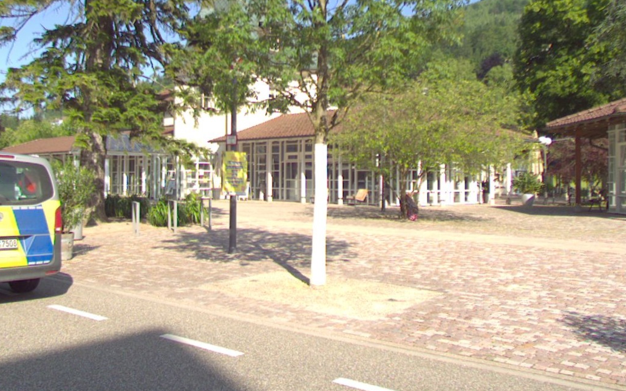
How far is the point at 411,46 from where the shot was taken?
7287 millimetres

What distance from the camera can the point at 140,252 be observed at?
12505 millimetres

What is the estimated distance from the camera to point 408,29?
784cm

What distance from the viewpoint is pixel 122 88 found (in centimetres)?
1976

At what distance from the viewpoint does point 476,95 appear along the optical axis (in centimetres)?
1824

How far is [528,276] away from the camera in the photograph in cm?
950

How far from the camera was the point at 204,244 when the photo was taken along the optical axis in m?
13.8

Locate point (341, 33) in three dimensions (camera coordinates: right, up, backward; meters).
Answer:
(0.38, 2.16, -8.25)

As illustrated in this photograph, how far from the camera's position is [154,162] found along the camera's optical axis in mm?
35259

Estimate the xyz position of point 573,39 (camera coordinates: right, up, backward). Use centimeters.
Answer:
(2211, 1305, -5334)

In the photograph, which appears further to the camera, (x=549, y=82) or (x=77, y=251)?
(x=549, y=82)

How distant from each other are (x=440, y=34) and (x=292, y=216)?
549 inches

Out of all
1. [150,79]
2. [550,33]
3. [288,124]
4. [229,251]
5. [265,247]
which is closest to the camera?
[229,251]

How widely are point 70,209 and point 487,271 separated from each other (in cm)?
647

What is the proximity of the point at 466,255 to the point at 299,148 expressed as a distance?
828 inches

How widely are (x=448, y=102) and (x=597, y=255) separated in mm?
7747

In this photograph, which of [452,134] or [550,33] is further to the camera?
[550,33]

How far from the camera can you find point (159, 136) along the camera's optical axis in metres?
16.4

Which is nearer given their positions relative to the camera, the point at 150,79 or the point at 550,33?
the point at 150,79

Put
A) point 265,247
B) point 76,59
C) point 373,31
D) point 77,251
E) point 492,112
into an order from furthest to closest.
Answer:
1. point 492,112
2. point 76,59
3. point 265,247
4. point 373,31
5. point 77,251

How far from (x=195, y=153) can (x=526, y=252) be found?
8.74 m

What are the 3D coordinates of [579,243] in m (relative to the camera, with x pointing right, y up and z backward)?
(5.69, -0.97, -13.67)

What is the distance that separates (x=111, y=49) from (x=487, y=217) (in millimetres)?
14390
